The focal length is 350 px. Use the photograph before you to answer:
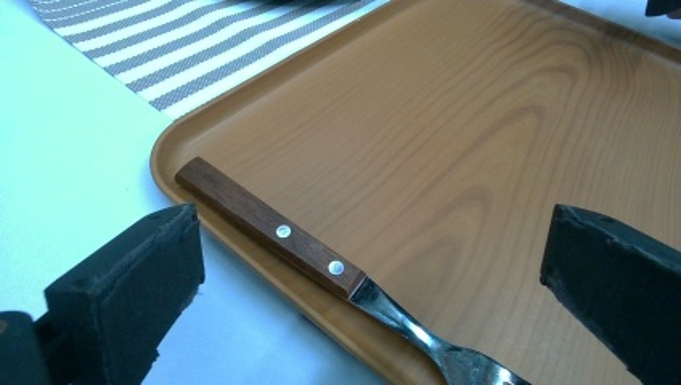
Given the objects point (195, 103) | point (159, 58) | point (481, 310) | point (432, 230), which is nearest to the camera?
point (481, 310)

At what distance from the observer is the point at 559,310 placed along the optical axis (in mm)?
152

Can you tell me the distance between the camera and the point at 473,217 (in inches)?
6.98

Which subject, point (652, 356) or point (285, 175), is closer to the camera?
point (652, 356)

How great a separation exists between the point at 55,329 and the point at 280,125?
0.523ft

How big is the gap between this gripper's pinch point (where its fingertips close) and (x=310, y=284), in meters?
0.050

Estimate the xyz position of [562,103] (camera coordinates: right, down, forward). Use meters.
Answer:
(0.159, -0.064, 0.248)

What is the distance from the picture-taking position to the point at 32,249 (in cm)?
14.5

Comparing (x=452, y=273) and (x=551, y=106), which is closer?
(x=452, y=273)

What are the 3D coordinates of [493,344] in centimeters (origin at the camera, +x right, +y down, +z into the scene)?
(6.2, 6.1, 14.0)

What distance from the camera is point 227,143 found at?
0.188m

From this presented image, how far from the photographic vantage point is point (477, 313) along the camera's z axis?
0.482ft

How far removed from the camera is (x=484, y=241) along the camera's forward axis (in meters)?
0.170

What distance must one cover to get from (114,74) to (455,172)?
215 millimetres

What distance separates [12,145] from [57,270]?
3.26 inches

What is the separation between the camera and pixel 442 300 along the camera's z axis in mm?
149

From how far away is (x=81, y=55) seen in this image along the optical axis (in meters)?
0.223

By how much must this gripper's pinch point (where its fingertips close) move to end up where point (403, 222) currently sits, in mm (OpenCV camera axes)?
(21, 7, 57)

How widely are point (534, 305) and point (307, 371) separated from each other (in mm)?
101

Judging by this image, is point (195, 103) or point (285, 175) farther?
point (195, 103)

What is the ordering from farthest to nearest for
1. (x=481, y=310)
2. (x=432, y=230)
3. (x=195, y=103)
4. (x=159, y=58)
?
1. (x=159, y=58)
2. (x=195, y=103)
3. (x=432, y=230)
4. (x=481, y=310)

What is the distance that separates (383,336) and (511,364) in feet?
0.170

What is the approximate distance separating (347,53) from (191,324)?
20.3 cm

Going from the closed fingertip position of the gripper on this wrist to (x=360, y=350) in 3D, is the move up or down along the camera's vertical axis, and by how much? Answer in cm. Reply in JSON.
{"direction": "down", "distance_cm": 5.0}

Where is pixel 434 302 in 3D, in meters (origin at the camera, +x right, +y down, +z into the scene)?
(0.040, 0.047, 0.148)

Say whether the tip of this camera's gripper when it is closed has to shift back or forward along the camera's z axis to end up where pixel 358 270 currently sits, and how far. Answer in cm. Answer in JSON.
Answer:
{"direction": "forward", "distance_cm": 2.7}

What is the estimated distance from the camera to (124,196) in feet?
0.542
